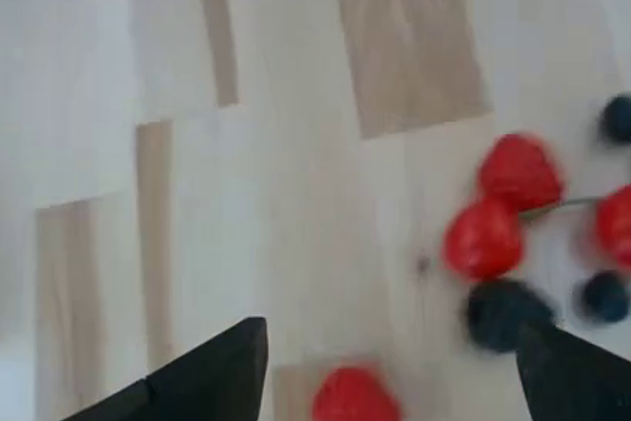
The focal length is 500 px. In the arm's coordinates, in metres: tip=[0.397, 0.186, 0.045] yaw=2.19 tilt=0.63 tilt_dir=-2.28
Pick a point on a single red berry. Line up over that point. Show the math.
Single red berry: at (352, 403)
Spot straight below the gripper: (409, 350)
Offset right in the picture ≈ -0.015 m
Offset up in the picture ≈ -0.016 m
Picture right, in the arm's axes = (cos(yaw), sin(yaw)) = (cos(2.19), sin(2.19)) = (-0.580, 0.814)
Picture up, in the arm's axes = (-sin(yaw), cos(yaw)) = (-0.814, -0.580)
Move = offset right * picture right + offset up * picture up = -0.015 * (-0.580, 0.814) + (-0.016) * (-0.814, -0.580) = (0.022, -0.003) m
Target = tip + move = (0.397, 0.186) + (0.022, -0.003) = (0.419, 0.183) m
Length of the move = sqrt(0.022^2 + (-0.003)^2) = 0.022 m
Lined up before the move (within 0.02 m)? 0.022 >= 0.02, so no
